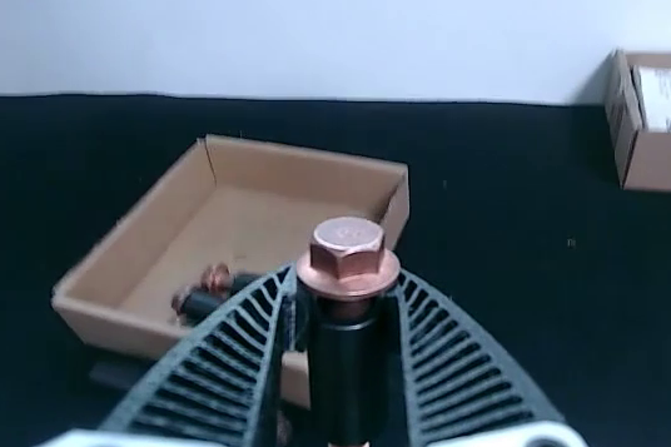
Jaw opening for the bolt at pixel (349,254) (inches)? 0.6 inches.
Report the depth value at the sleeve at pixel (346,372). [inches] 4.9 inches.
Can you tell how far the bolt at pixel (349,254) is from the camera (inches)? 4.7 inches.
